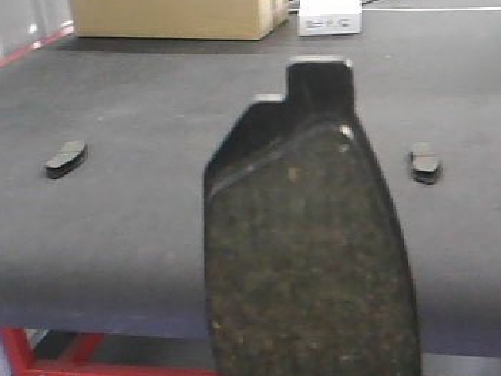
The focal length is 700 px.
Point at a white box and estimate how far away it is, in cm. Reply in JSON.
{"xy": [330, 0], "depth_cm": 169.2}
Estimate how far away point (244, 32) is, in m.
1.579
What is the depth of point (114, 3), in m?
1.611
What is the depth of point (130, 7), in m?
1.607
